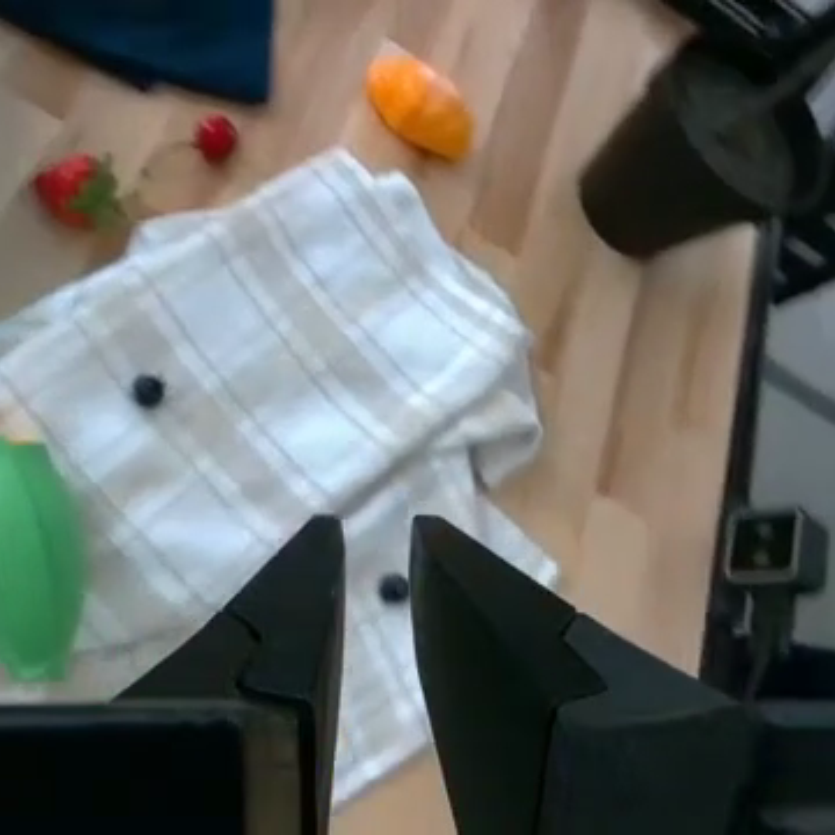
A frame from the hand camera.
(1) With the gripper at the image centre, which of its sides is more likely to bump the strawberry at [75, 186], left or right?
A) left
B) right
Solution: A
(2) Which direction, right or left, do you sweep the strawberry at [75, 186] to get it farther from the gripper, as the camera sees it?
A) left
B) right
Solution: A
